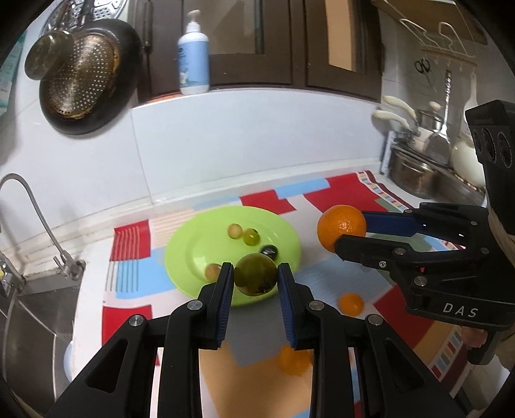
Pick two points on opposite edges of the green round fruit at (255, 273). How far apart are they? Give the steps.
Physical size ≈ 2.7 cm
Opposite edges: (255, 252), (255, 296)
Size in the image = 296 - 252 = 44 px
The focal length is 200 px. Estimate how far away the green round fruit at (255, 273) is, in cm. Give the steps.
Distance from the camera = focal length · physical size / size in the image = 200 · 2.7 / 44 = 12.3 cm
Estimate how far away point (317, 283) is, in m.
0.267
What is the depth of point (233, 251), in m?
0.320
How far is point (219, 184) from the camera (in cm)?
41.9
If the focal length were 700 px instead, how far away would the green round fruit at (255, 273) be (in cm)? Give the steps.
Distance from the camera = focal length · physical size / size in the image = 700 · 2.7 / 44 = 43.0 cm
